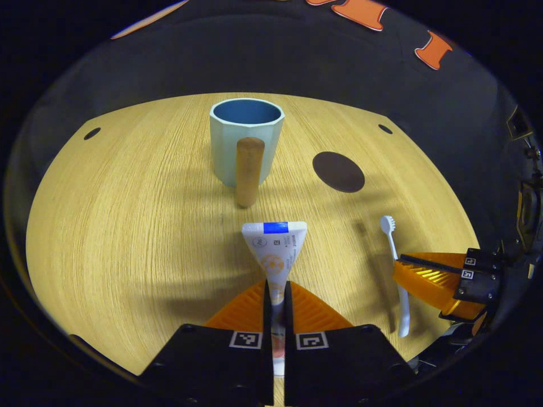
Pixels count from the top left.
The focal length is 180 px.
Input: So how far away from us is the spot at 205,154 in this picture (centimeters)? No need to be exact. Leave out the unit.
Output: 27
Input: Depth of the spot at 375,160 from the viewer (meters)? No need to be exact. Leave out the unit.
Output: 0.34
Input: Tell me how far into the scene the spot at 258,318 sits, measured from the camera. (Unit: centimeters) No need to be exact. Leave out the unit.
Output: 8
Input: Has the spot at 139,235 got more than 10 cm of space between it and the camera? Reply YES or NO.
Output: YES
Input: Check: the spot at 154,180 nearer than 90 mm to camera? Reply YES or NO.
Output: NO
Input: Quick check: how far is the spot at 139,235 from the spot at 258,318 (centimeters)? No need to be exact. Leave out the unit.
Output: 18
